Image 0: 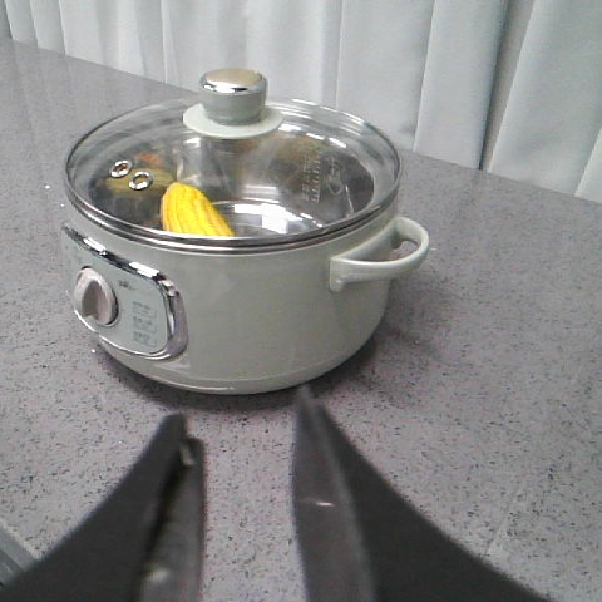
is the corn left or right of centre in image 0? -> Left
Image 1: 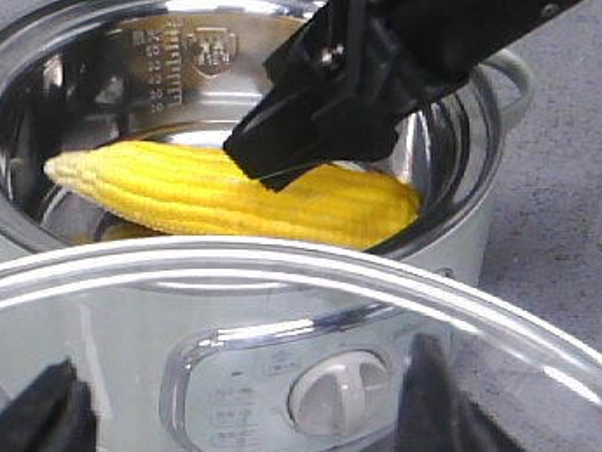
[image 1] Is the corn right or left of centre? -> Left
